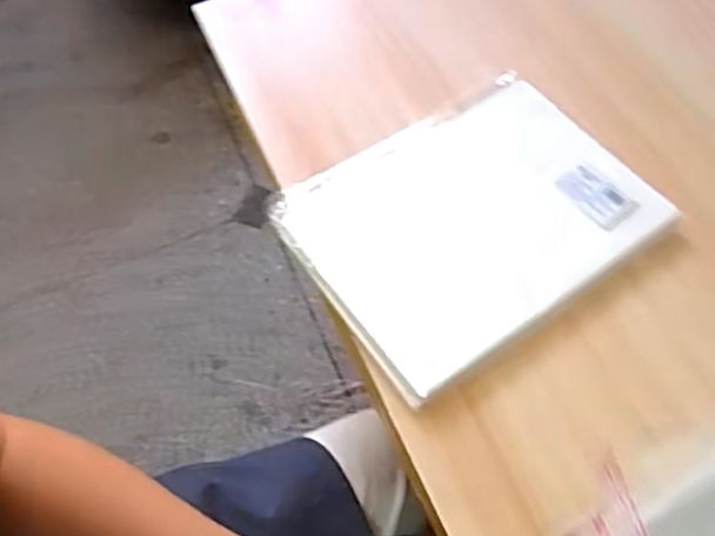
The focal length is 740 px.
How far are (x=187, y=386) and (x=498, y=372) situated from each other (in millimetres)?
996

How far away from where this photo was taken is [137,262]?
1560 millimetres

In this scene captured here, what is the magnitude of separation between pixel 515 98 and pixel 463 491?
34.6 centimetres

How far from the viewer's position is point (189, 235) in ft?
5.157

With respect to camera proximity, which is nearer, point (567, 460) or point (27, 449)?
point (27, 449)

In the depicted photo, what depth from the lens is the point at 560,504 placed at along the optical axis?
19.77 inches

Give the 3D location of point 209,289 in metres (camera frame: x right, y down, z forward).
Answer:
(-0.302, 0.044, 1.518)

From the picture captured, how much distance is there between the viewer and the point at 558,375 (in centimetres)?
54.0

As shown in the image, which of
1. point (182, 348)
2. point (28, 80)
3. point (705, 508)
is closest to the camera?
point (705, 508)

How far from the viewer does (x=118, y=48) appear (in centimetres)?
184.8

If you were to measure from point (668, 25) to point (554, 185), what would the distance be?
206 mm

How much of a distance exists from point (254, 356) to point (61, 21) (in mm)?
1077

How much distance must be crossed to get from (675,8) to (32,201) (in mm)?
1419

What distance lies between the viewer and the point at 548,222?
599 millimetres

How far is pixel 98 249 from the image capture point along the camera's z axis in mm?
1585

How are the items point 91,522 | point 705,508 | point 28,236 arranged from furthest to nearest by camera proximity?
point 28,236 > point 705,508 > point 91,522

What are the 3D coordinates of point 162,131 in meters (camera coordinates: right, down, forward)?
(-0.455, -0.320, 1.735)

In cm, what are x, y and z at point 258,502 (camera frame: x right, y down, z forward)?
(-7.7, 18.1, 57.2)

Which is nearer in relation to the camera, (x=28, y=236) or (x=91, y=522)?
(x=91, y=522)

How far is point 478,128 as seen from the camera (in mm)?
647

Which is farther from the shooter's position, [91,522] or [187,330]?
[187,330]

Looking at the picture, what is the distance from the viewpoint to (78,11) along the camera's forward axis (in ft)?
6.196

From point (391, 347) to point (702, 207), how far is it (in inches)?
11.01
